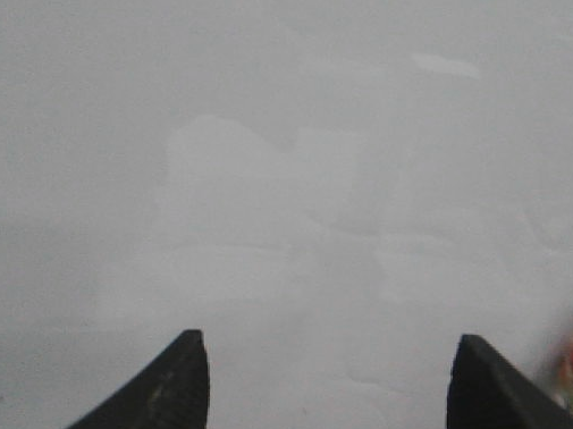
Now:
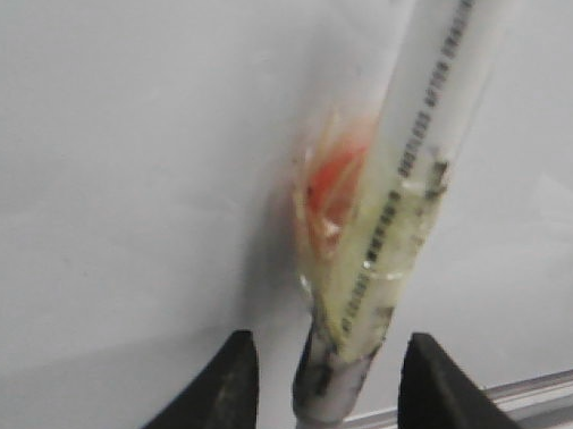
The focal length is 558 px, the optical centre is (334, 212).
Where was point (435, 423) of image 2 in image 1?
on the gripper
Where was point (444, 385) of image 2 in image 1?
on the gripper
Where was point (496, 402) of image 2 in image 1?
on the gripper
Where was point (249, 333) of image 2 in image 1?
on the gripper
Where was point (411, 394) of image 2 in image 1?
on the gripper
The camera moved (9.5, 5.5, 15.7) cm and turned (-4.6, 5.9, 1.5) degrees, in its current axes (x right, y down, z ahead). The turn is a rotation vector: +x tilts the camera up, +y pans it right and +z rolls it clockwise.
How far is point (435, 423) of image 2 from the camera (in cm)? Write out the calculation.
Same point in image 1: it moves with the camera, so can't triangulate
Depth: about 9.6 cm
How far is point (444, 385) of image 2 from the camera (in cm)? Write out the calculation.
Same point in image 1: it moves with the camera, so can't triangulate
Depth: about 9.1 cm
